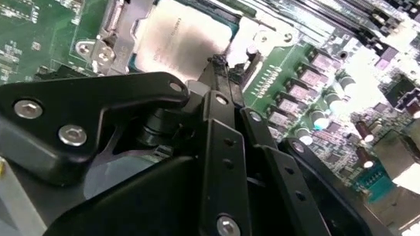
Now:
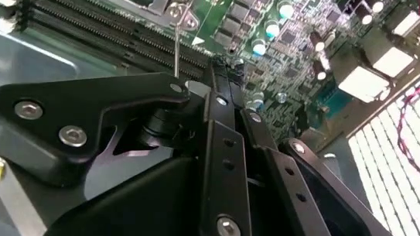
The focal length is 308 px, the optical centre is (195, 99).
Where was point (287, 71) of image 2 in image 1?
[329, 156]
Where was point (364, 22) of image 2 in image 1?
[415, 116]
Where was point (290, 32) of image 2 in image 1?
[335, 122]
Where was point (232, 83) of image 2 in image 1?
on the gripper
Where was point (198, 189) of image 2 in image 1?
on the gripper
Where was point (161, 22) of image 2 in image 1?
hidden
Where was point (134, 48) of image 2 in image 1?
hidden
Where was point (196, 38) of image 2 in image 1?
hidden
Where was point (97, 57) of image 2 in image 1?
hidden
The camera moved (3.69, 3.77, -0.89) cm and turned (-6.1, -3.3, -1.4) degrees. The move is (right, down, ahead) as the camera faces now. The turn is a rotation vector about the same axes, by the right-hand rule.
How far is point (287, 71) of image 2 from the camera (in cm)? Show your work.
In image 1: (329, 156)
Lens distortion: small
Corrected for the turn = (329, 156) rotated by (6.1, 3.3, 1.4) degrees = (347, 127)
Shift in x = 347 - 287 = 60 px
Pixels from centre = 347 - 195 = 152 px
Depth = (focal length * move right - pixels from centre * move ahead) / shift = (308 * 3.69 - 152 * (-0.89)) / 60 = (1136.52 - (-135.28)) / 60 = 1271.8 / 60 = 21.2 cm
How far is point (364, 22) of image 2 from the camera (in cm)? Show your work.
In image 1: (415, 116)
Lens distortion: small
Corrected for the turn = (415, 116) rotated by (6.1, 3.3, 1.4) degrees = (443, 89)
Shift in x = 443 - 364 = 79 px
Pixels from centre = 443 - 195 = 248 px
Depth = (focal length * move right - pixels from centre * move ahead) / shift = (308 * 3.69 - 248 * (-0.89)) / 79 = (1136.52 - (-220.72)) / 79 = 1357.24 / 79 = 17.2 cm
